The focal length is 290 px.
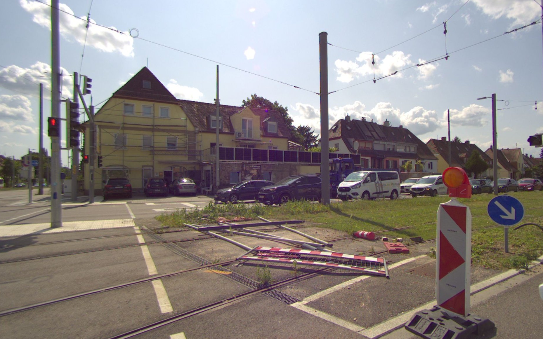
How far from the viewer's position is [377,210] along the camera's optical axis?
12.7m

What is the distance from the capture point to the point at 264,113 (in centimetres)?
3708

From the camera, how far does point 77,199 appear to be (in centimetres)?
1986

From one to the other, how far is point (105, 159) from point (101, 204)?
11.3 m

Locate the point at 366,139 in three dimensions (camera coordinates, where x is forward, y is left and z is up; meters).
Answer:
(45.33, -15.01, 4.58)

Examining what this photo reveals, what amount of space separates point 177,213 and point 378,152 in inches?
1601

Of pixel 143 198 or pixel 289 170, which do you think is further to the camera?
pixel 289 170

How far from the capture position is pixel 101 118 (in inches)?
1049

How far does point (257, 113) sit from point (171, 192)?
13513mm

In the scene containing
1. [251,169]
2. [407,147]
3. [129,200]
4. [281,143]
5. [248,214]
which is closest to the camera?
[248,214]

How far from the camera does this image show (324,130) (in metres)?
14.5

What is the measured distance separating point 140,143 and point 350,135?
102ft

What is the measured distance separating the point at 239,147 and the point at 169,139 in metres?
7.73

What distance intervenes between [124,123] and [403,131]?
48913 mm

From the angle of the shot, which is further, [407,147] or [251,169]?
[407,147]

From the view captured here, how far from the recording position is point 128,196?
22.3 meters

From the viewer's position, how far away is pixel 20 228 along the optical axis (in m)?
7.79

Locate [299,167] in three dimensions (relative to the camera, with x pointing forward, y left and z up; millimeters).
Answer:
(30722, -3060, 232)

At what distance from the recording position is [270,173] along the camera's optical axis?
29.2 metres

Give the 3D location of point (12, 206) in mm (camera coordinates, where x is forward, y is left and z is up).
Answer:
(16146, 14388, -1965)

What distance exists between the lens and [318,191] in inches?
639

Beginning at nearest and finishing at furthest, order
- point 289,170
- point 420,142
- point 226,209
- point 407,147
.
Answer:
point 226,209 → point 289,170 → point 407,147 → point 420,142
